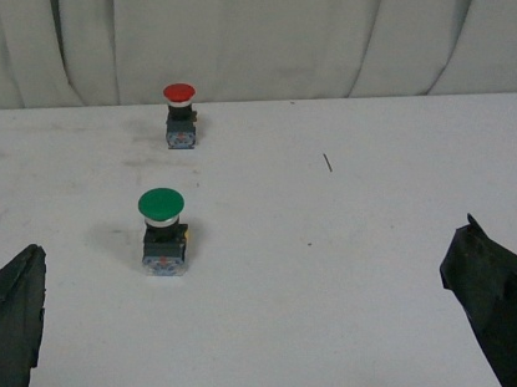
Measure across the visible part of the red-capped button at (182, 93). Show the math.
Physical span ≈ 3.6 cm
Edge pixels: (163, 93), (194, 93)
Span in pixels = 194 - 163 = 31 px
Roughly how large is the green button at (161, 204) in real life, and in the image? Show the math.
Physical span ≈ 3.6 cm
Edge pixels: (138, 204), (183, 204)
Span in pixels = 183 - 138 = 45 px
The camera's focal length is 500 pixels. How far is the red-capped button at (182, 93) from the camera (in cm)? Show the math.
Distance from the camera = focal length * physical span / span in pixels = 500 * 3.6 / 31 = 58.1 cm
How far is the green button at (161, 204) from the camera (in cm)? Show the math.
Distance from the camera = focal length * physical span / span in pixels = 500 * 3.6 / 45 = 40.0 cm
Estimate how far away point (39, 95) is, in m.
0.69
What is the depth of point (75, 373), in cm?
35.7
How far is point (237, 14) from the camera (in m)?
0.62
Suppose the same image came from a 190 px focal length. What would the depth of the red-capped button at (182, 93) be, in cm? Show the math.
Distance from the camera = focal length * physical span / span in pixels = 190 * 3.6 / 31 = 22.1 cm
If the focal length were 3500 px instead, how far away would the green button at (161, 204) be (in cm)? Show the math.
Distance from the camera = focal length * physical span / span in pixels = 3500 * 3.6 / 45 = 280.0 cm
